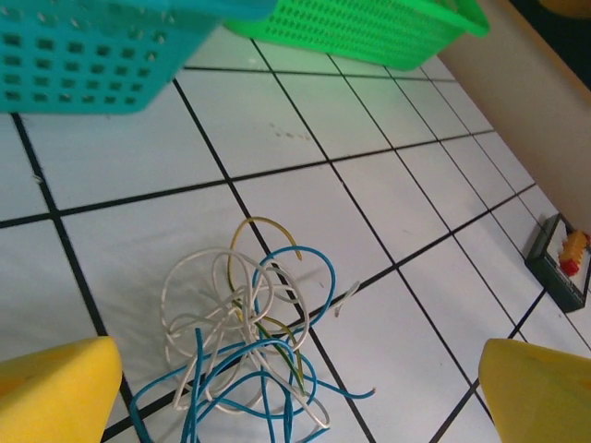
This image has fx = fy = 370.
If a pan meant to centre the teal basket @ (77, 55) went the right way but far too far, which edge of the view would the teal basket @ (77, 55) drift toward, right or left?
right
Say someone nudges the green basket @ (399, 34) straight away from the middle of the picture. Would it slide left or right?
right
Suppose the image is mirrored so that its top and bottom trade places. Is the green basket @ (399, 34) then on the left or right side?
right
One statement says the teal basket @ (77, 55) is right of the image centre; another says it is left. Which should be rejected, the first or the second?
the first
